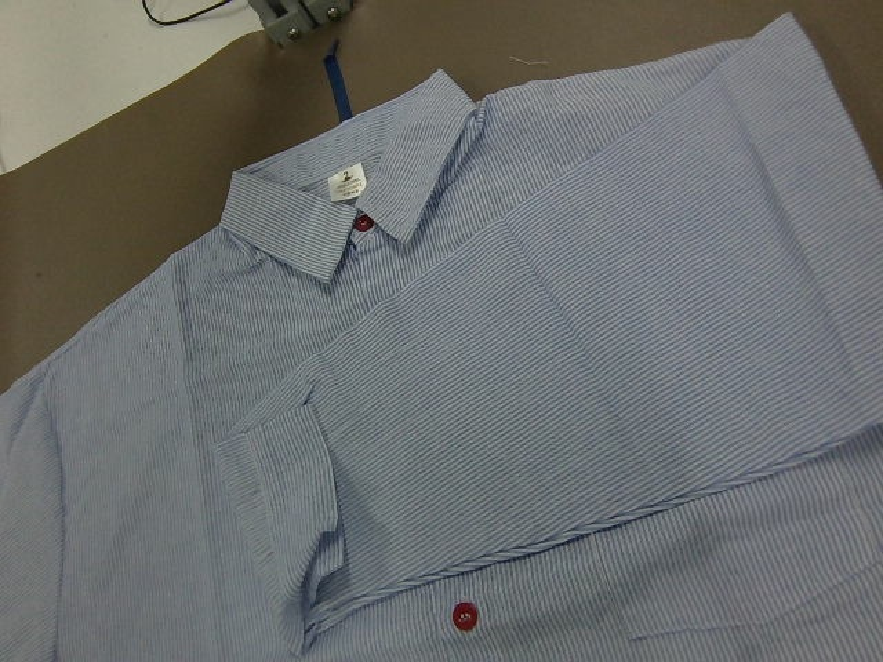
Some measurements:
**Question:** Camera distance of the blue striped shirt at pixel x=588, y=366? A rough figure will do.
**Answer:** 34 cm.

